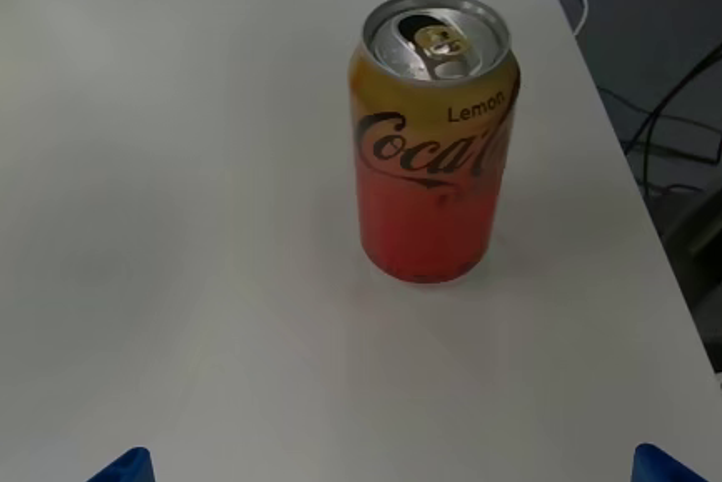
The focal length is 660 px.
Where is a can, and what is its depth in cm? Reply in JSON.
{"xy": [432, 99], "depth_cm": 22.7}
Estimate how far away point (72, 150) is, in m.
0.376
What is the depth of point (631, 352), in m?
0.297
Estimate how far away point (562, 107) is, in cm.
38.9
